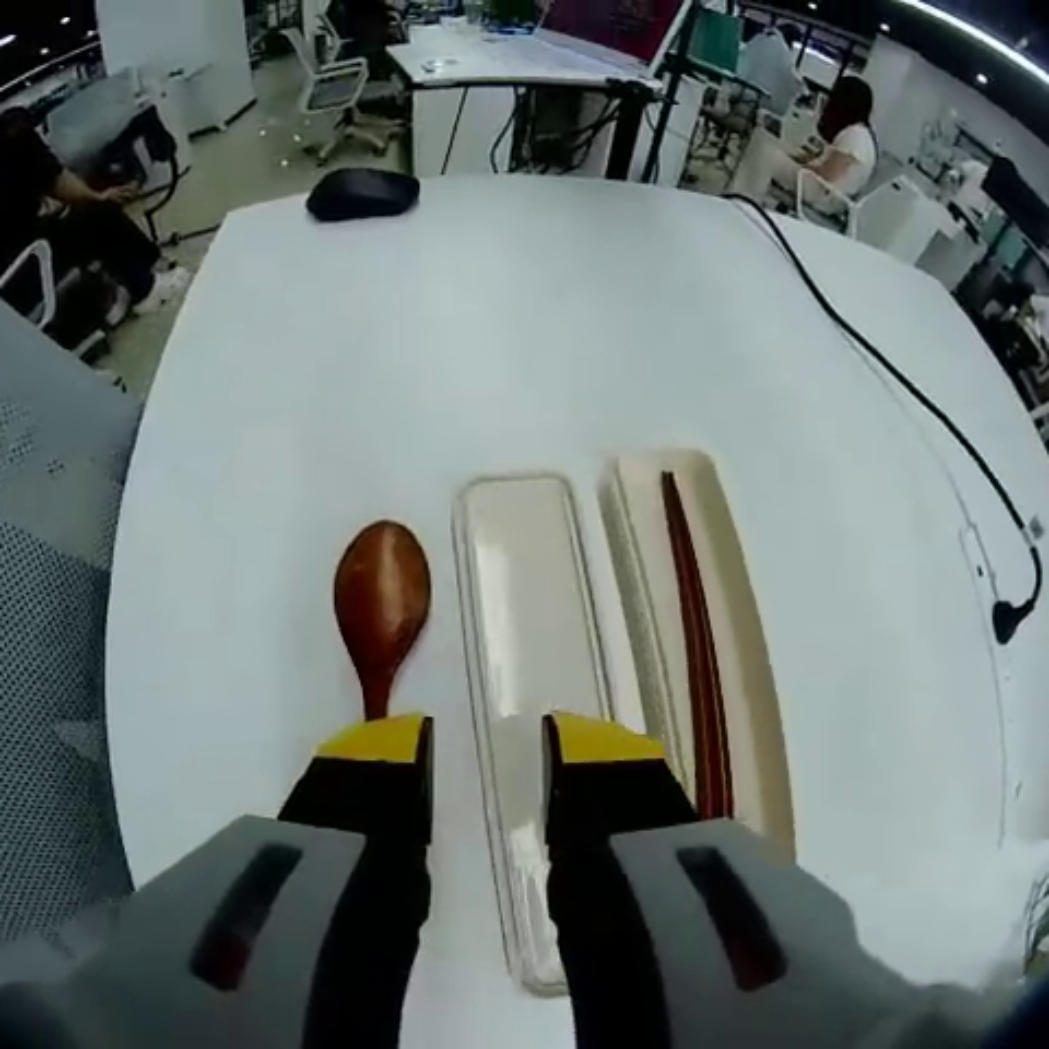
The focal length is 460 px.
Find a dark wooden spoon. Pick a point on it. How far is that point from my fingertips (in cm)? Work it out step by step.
Where the fingertips would meet: at (516, 700), depth ≈ 12.8 cm
Dark wooden spoon: at (383, 595), depth ≈ 17.7 cm
Ahead = object depth - fingertip depth = 17.7 - 12.8 = 4.9 cm
Right of the fingertips ≈ -4.8 cm
Down from the fingertips ≈ -2.2 cm
Straight-line distance = √(ahead² + right² + down²) = √(4.9² + (-4.8)² + (-2.2)²) = 7.2 cm
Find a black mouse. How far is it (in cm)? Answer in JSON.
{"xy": [363, 195], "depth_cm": 31.0}
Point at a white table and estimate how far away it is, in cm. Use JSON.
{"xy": [414, 372], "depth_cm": 24.4}
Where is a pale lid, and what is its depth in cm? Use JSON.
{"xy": [532, 656], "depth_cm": 17.9}
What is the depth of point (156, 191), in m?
1.466
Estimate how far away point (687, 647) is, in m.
0.176
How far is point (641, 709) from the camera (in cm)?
17.0
